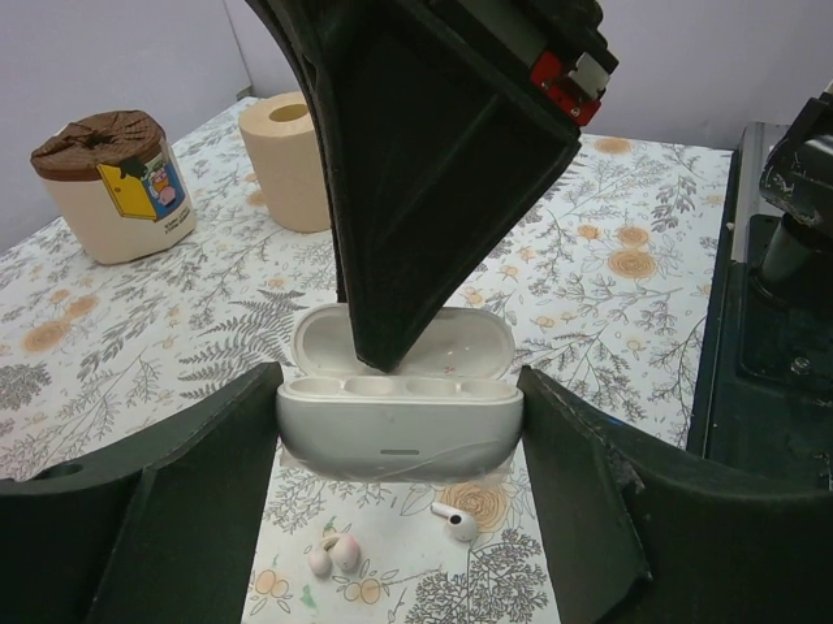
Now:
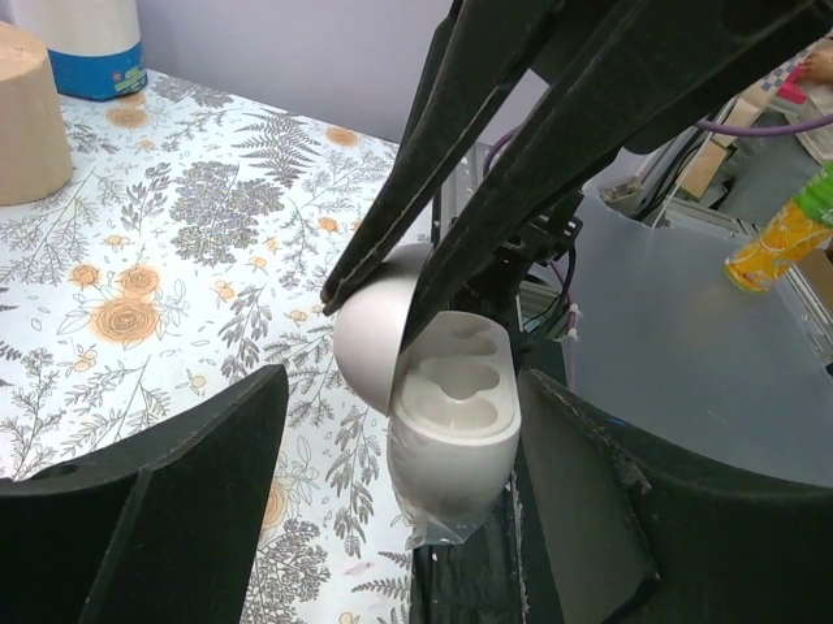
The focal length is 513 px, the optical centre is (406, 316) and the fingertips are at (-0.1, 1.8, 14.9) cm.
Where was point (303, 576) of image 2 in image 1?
[516, 594]
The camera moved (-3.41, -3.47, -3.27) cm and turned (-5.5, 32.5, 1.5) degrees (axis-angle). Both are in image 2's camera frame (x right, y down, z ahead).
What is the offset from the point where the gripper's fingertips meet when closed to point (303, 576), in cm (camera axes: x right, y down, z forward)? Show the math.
Match in image 1: (516, 594)
Lens distortion: small
Corrected for the turn = (516, 594) rotated by (5.5, -32.5, -1.5) degrees = (224, 543)
Parallax in x = 224 - 303 = -79 px
Pixels from centre = 224 - 406 = -182 px
Depth = (focal length * move right - pixels from centre * move ahead) / parallax = (513 * (-3.41) - (-182) * (-3.27)) / (-79) = (-1749.33 - 595.14) / (-79) = -2344.47 / (-79) = 29.7 cm
Right of the camera ≈ -6.0 cm
Down from the camera ≈ 15.3 cm
Offset = (right, down, depth) - fingertips = (-6.0, 15.3, 29.7) - (-0.1, 1.8, 14.9) = (-5.9, 13.5, 14.8) cm
Between the fingers? no
